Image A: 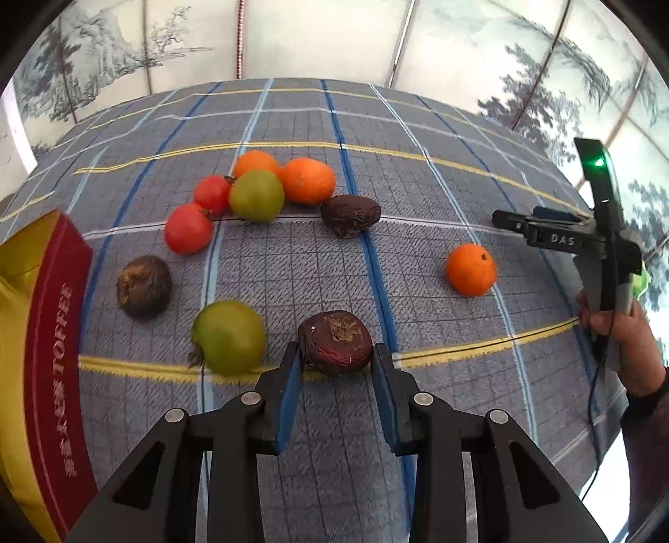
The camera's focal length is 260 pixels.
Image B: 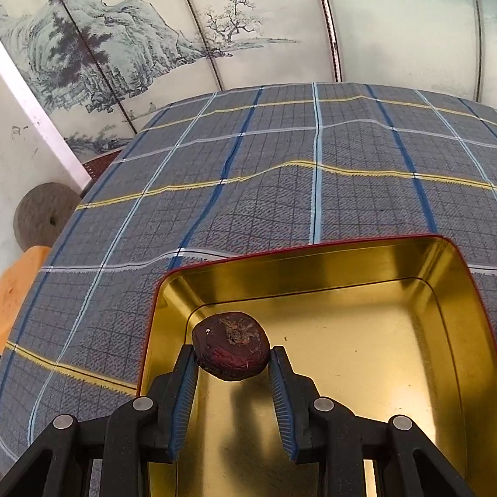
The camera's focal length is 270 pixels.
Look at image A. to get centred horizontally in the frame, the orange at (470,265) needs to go left.
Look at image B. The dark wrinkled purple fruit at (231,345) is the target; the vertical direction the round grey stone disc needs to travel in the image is down.
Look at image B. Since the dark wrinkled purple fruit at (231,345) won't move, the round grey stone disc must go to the right in the image to meet it.
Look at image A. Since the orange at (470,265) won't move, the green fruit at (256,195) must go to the right in the image to meet it.
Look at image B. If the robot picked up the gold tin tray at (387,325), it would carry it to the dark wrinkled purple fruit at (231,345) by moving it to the left in the frame.
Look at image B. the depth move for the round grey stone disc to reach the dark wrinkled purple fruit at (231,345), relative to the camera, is closer
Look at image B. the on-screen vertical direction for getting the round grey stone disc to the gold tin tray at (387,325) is down
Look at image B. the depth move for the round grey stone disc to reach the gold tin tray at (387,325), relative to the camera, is closer
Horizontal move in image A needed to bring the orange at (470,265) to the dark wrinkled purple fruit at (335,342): left.
